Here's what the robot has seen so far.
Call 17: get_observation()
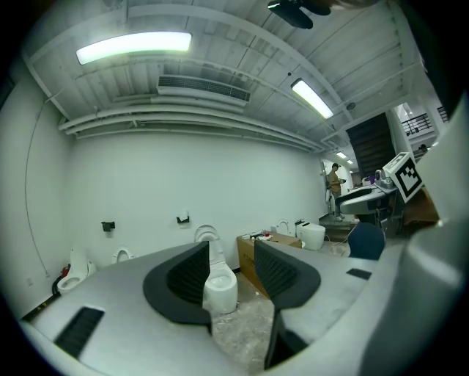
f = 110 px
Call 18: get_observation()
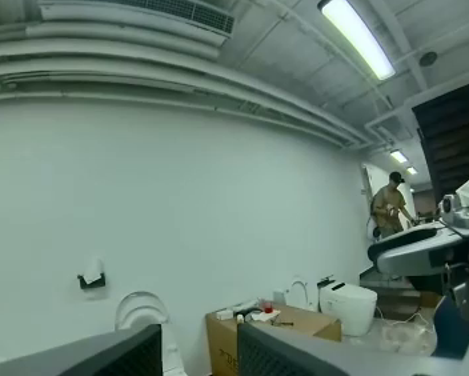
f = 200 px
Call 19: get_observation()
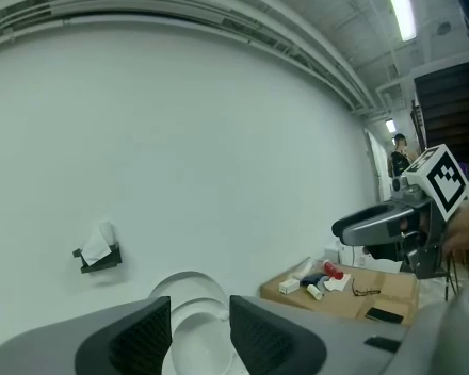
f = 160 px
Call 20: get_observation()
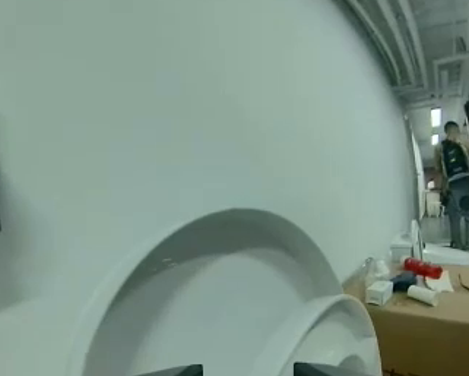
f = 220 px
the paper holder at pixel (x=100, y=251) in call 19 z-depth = 0.42 m
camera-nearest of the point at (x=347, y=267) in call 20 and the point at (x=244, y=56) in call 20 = the point at (x=244, y=56) in call 20
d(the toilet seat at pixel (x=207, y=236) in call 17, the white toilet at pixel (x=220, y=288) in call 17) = 0.71 m
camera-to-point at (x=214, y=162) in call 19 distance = 0.88 m
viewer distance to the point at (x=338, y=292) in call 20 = 0.26 m
